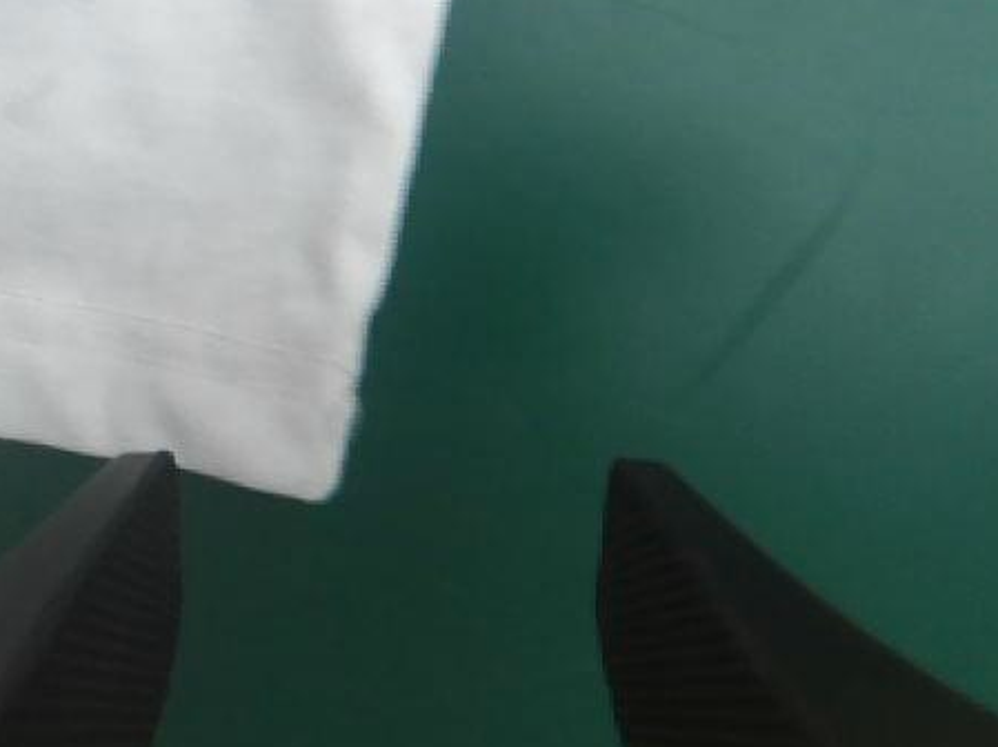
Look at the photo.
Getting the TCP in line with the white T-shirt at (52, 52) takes 4.6 cm left and 4.5 cm up.
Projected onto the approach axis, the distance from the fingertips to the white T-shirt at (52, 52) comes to 4.6 cm.
